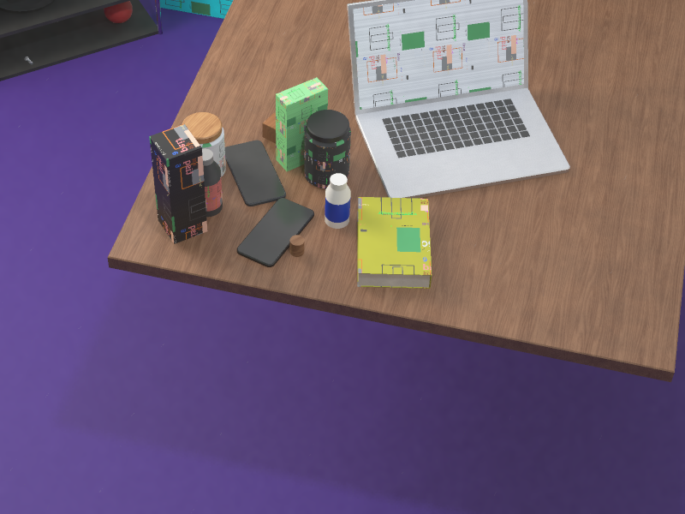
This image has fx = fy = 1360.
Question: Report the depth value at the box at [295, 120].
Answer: 2.45 metres

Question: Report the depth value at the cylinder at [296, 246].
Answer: 2.37 metres

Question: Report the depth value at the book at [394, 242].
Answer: 2.37 metres

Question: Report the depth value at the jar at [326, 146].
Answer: 2.42 metres

